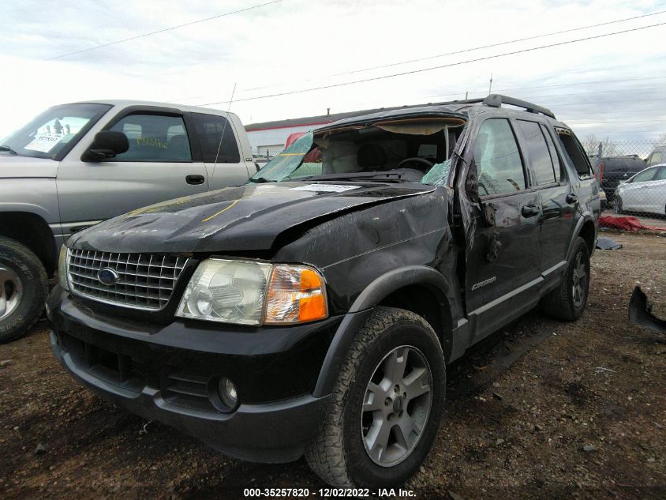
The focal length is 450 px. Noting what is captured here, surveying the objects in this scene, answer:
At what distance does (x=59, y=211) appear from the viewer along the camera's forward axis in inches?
152

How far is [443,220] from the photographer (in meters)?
2.41

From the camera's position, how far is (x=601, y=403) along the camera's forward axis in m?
2.90

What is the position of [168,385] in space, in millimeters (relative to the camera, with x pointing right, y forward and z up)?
(-639, 1764, -527)

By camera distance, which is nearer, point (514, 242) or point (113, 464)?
point (113, 464)

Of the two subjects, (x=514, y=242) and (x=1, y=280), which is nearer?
(x=514, y=242)

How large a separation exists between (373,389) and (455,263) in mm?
893

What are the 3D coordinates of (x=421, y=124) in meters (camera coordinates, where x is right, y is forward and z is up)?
(0.61, 3.11, 0.86)

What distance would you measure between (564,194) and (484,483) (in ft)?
8.70

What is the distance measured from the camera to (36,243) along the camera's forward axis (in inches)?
156

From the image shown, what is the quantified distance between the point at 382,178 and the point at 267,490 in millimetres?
1931

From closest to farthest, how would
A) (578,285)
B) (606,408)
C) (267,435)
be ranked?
(267,435) < (606,408) < (578,285)

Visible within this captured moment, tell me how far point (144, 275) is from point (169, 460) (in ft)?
3.39

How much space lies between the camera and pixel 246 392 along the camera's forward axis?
1.64 m

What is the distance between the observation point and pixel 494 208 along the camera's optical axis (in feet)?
9.15

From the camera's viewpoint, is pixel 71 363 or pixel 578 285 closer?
pixel 71 363

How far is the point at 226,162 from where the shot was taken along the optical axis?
534cm

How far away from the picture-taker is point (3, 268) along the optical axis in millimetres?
3643

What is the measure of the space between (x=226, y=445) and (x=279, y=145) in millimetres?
38343

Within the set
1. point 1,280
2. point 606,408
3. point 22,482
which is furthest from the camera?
point 1,280

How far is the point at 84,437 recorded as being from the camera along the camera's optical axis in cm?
247

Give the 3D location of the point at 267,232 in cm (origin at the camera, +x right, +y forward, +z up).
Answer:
(-25, 176, 7)

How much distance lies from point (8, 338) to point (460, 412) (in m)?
3.56
